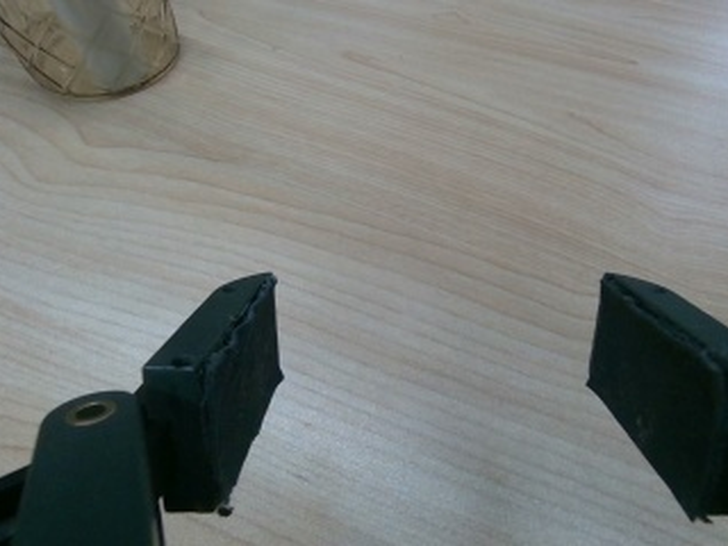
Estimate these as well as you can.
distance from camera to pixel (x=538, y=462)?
Pixel (x=538, y=462) sits about 140 mm away.
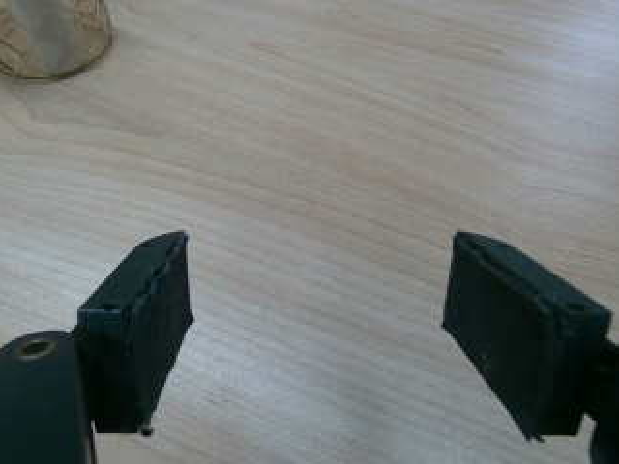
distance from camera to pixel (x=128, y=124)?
Pixel (x=128, y=124) sits about 206 mm away.
